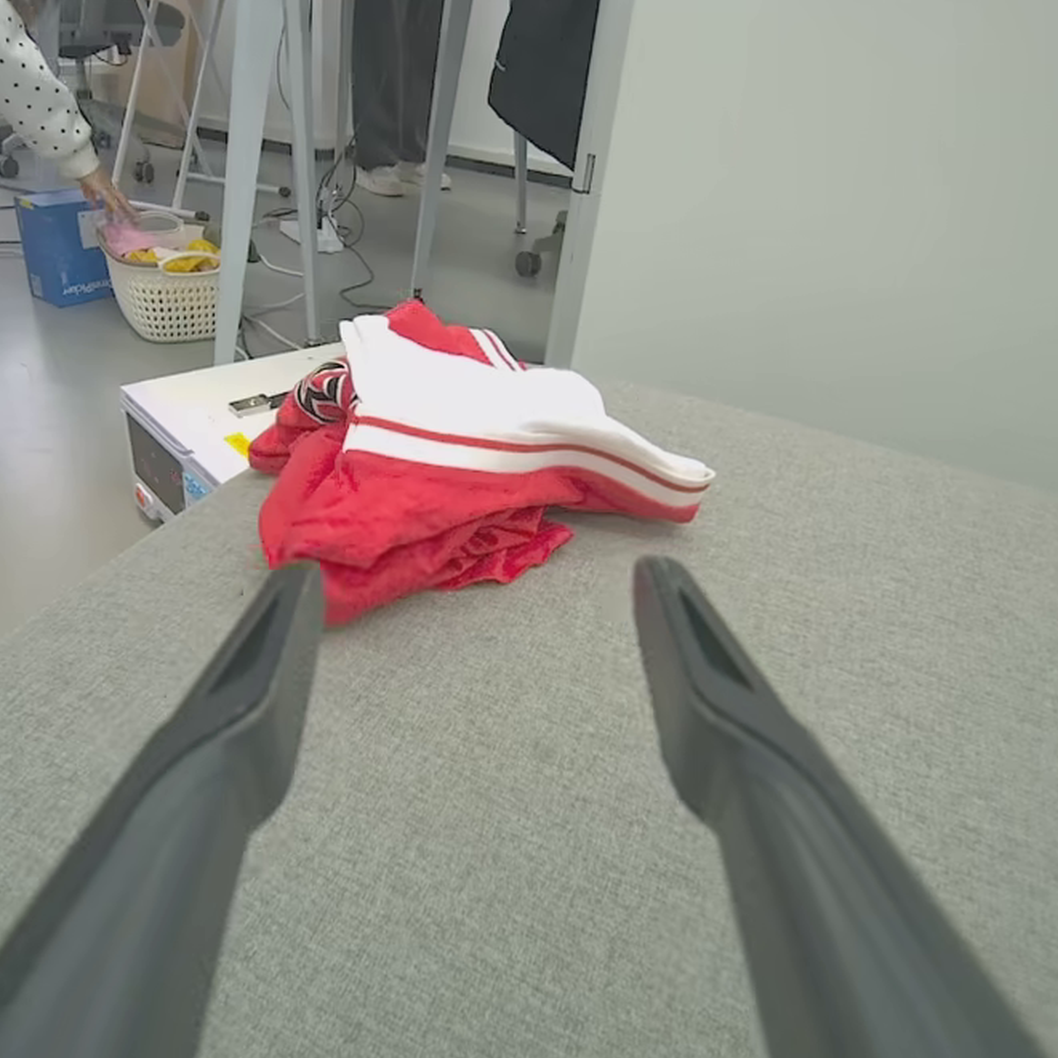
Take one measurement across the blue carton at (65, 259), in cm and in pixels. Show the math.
Real size ≈ 19.0 cm
Edge pixels: (53, 192), (73, 304)
Size in pixels = √((73 - 53)² + (304 - 192)²) = 114 px
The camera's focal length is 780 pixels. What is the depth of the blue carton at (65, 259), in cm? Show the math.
Distance = focal length · real size / size in pixels = 780 · 19.0 / 114 = 130.0 cm
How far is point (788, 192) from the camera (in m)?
0.609
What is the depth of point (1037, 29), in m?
0.488
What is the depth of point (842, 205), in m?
0.593
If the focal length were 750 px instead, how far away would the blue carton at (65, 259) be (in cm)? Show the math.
Distance = focal length · real size / size in pixels = 750 · 19.0 / 114 = 125.0 cm
